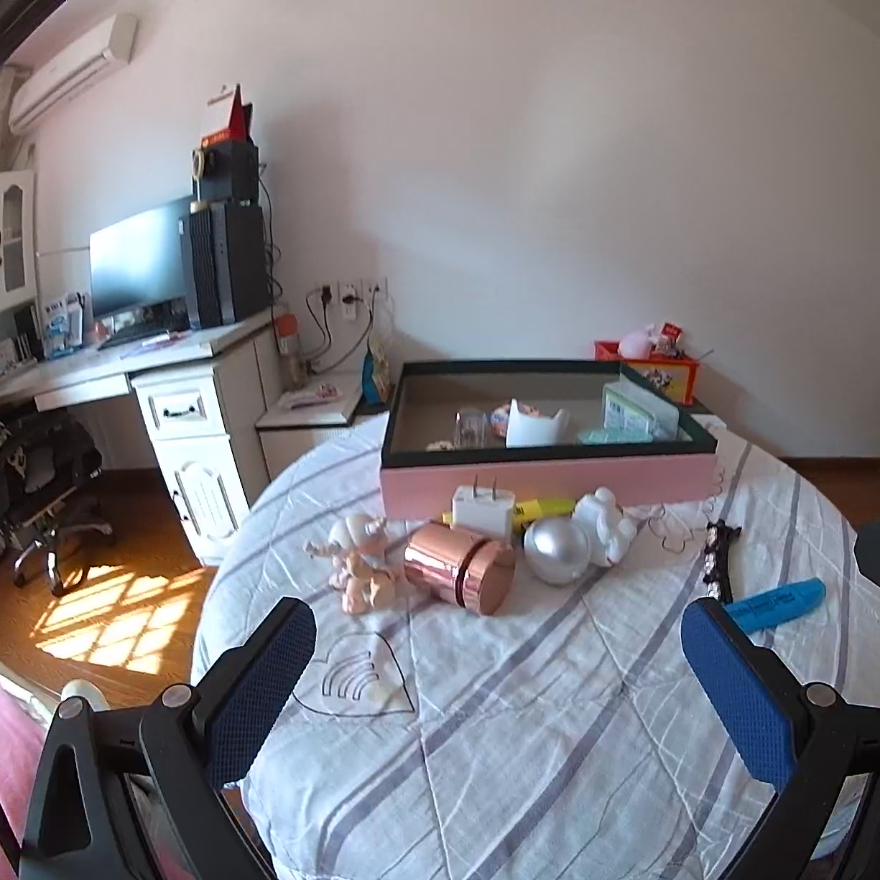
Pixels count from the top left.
Prompt: Can you tell me if the pearly silver ball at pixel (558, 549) is narrow enough for a gripper that opens to 0.019 metres? Answer yes or no.
Response: no

Prompt: Tell me: right or left, which way does the shallow pink box at pixel (661, 471) have to move to be centred across the width of the photo?
Response: left

